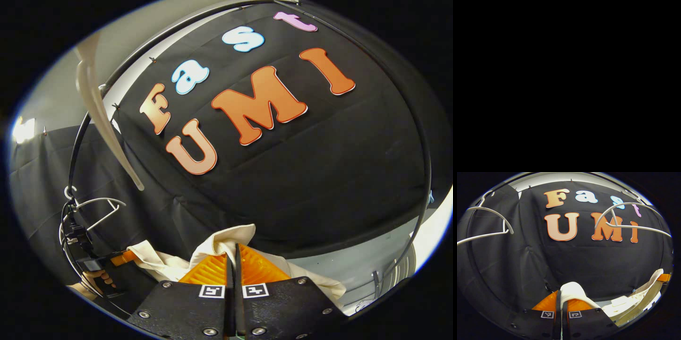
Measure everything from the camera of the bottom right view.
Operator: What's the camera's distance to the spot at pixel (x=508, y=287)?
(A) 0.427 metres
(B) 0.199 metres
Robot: A
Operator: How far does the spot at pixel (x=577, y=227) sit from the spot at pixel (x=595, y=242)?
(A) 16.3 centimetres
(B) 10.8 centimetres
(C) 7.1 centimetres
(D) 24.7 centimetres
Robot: D
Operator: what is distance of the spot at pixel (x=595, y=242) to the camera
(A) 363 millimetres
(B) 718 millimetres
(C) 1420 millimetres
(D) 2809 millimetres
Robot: B
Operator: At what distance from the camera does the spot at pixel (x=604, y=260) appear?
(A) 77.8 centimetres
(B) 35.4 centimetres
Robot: A
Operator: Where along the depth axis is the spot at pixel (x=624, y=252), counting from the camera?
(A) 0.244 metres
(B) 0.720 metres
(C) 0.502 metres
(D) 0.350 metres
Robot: B
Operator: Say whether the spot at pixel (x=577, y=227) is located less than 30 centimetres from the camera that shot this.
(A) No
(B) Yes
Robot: A
